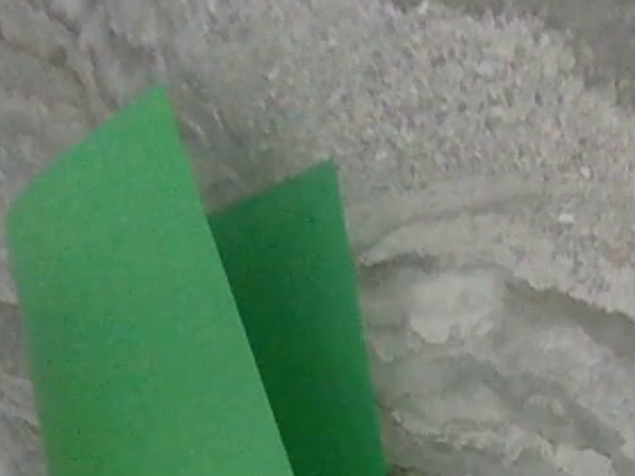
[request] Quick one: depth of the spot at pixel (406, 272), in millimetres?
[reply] 194 millimetres
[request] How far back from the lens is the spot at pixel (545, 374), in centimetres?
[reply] 16.9 centimetres
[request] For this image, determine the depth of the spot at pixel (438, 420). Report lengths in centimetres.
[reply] 18.6 centimetres
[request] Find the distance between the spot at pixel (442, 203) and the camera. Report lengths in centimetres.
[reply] 18.9 centimetres
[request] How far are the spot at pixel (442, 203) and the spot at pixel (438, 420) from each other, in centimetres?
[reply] 4.6 centimetres
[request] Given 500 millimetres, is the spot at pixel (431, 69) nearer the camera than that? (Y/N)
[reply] Y
